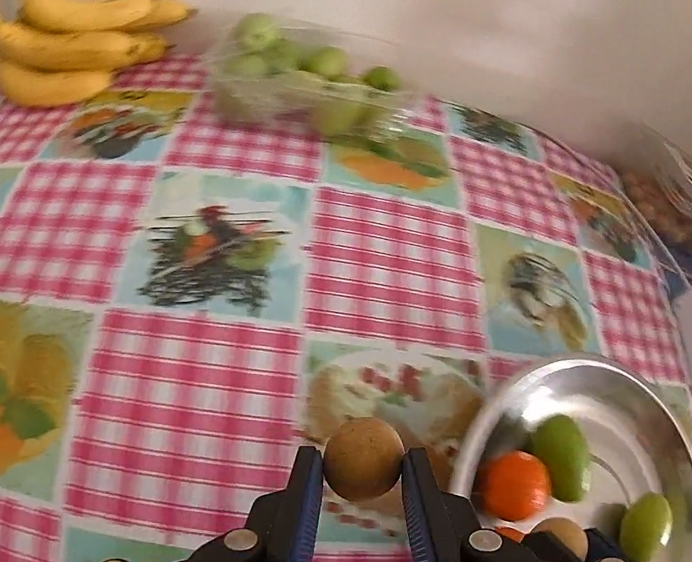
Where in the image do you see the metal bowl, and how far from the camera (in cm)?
(657, 413), 25.1 cm

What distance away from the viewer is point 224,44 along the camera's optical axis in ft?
1.105

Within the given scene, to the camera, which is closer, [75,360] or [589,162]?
[75,360]

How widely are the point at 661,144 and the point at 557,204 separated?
0.707ft

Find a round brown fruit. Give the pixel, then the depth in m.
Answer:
(364, 455), 0.116 m

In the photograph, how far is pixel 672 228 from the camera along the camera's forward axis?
1.443ft

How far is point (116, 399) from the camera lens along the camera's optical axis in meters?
0.207

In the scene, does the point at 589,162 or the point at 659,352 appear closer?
the point at 659,352

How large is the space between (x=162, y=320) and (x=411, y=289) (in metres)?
0.165

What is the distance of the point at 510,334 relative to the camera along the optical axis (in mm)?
292

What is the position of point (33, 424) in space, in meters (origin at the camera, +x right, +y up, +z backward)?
(-0.179, -0.073, -0.185)

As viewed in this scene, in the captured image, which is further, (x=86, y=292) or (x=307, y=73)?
(x=307, y=73)

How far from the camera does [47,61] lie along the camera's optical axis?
304 mm

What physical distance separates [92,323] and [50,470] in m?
0.092

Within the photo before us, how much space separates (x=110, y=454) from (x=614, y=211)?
0.537 metres

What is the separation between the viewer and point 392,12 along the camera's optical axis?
0.394 meters

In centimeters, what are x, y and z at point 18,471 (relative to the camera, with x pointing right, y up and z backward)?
(-18.3, -9.5, -16.8)

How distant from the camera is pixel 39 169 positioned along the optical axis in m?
0.284

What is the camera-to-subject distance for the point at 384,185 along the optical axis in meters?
0.343
